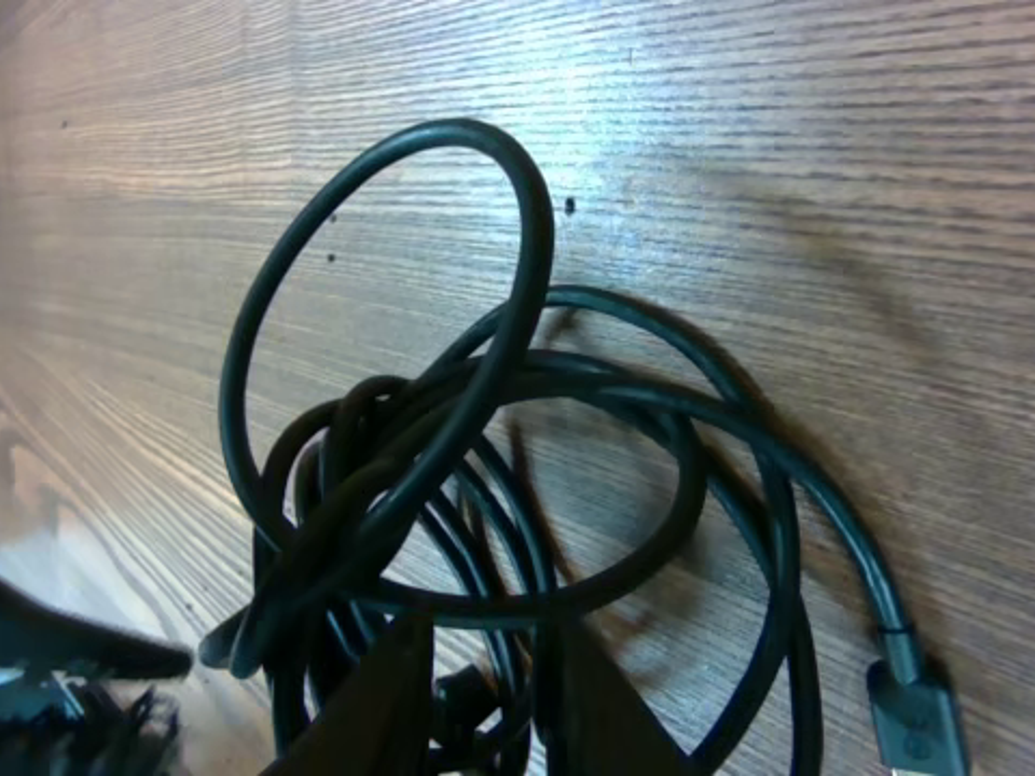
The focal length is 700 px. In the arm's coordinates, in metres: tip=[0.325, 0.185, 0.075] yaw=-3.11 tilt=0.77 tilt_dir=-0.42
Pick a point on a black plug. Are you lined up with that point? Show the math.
Black plug: at (917, 721)
Spot straight below the gripper: (736, 508)
Offset right in the image ≈ 0.039 m
Offset up in the image ≈ -0.035 m
Image right, in the arm's axes = (cos(yaw), sin(yaw)) = (cos(-3.11), sin(-3.11)) = (-1.000, -0.032)
Image up, in the arm's axes = (-sin(yaw), cos(yaw)) = (0.032, -1.000)
Move = offset right × image right + offset up × image up = 0.039 × (-1.000, -0.032) + (-0.035) × (0.032, -1.000) = (-0.040, 0.034) m
Goal = tip + move = (0.325, 0.185) + (-0.040, 0.034) = (0.285, 0.219) m
Distance to move = √((-0.040)² + 0.034²) = 0.052 m
Lined up (within 0.02 m)? 0.052 ≥ 0.02, so no
